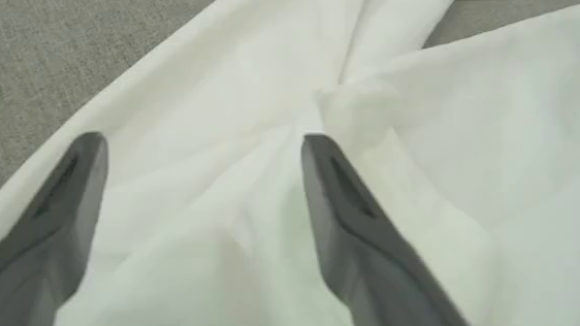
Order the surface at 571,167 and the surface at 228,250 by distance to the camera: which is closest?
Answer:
surface at 228,250
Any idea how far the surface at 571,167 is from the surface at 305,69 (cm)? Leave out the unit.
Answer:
11.1
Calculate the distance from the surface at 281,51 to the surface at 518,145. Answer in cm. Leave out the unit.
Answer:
10.2
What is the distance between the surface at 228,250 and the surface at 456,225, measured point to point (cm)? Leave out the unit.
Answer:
8.4
